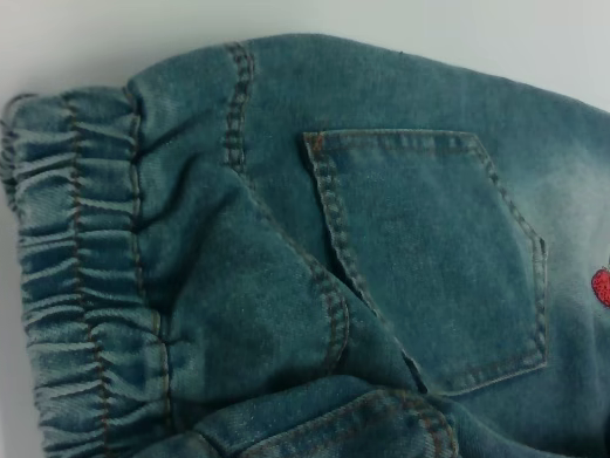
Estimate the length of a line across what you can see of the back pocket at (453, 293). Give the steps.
Real size ≈ 11.2 cm
Endpoints: (402, 130), (482, 385)
Apparent size = √((482 - 402)² + (385 - 130)²) = 267 px
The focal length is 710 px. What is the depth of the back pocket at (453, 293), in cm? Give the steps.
Distance from the camera = focal length · real size / apparent size = 710 · 11.2 / 267 = 29.8 cm
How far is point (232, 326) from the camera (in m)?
0.227
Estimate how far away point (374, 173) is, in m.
0.294
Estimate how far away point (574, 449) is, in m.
0.309
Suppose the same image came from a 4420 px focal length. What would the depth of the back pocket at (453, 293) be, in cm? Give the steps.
Distance from the camera = focal length · real size / apparent size = 4420 · 11.2 / 267 = 185.4 cm
